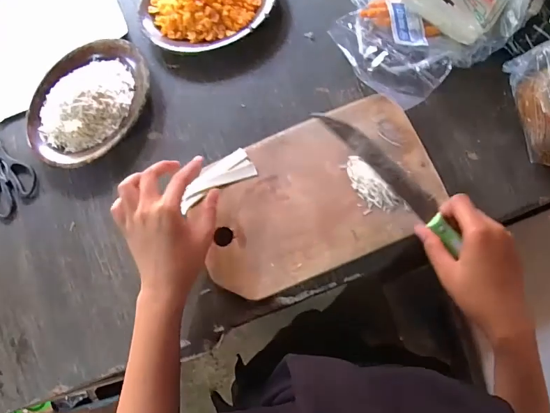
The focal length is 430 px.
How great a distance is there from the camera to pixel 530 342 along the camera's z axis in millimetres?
311

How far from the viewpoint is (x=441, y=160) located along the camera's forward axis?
18.04 inches

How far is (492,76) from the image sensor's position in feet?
1.541

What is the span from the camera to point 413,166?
0.445 m

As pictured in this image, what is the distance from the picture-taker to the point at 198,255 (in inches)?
15.85

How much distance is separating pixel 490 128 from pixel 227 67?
32.4cm

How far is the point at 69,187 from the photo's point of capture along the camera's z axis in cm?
51.0

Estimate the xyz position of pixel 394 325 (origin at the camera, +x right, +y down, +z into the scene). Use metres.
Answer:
(0.370, 0.354, 1.244)

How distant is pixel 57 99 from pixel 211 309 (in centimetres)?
35.5

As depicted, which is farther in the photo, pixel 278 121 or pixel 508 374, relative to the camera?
pixel 278 121

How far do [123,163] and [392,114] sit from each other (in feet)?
1.044

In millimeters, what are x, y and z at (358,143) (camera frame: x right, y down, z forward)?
(77, -61, 392)

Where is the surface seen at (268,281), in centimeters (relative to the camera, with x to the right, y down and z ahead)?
(-0.6, 7.7, 43.6)

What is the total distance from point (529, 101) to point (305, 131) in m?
0.264

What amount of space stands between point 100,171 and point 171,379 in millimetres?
275

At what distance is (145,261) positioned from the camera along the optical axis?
15.43 inches

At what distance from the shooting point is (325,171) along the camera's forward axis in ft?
1.495

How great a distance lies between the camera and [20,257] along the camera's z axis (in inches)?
19.83

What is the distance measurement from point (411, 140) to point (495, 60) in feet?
0.578
